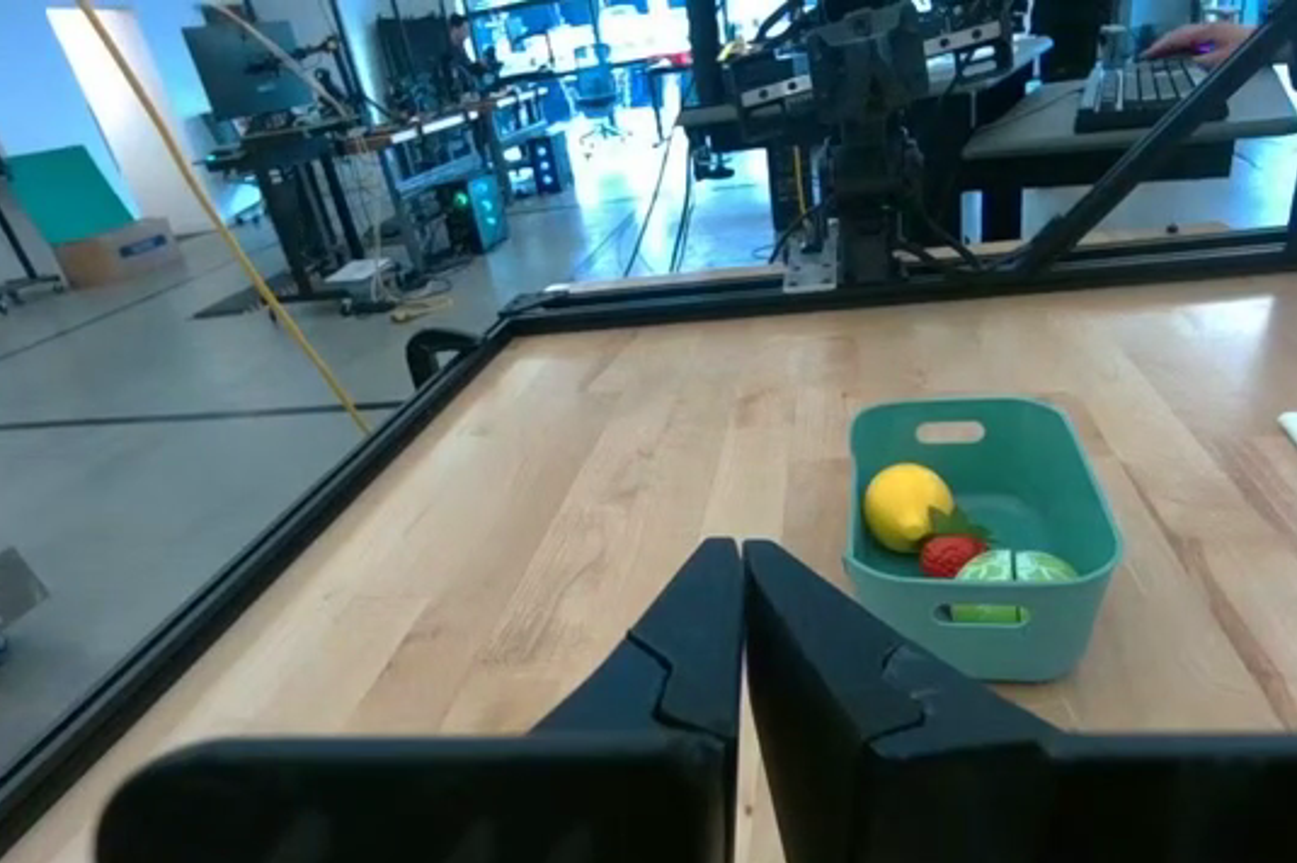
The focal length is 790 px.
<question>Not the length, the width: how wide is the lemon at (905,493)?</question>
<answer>Approximately 1.5 inches.</answer>
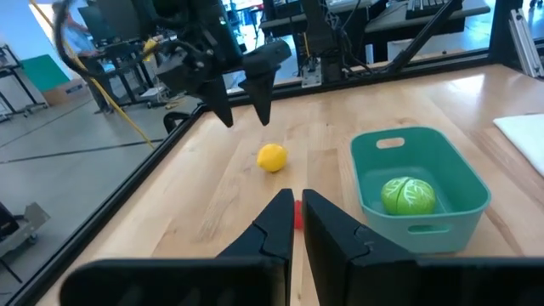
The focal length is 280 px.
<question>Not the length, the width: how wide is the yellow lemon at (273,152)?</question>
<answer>Approximately 1.7 inches.</answer>
